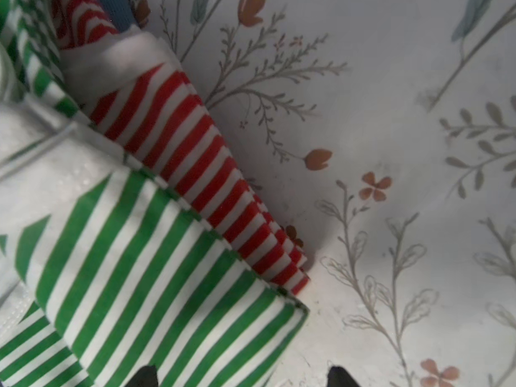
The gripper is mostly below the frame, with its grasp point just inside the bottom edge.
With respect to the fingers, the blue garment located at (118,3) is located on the left.
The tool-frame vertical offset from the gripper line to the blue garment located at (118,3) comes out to 121 millimeters up.
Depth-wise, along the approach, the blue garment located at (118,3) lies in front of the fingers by 132 millimeters.
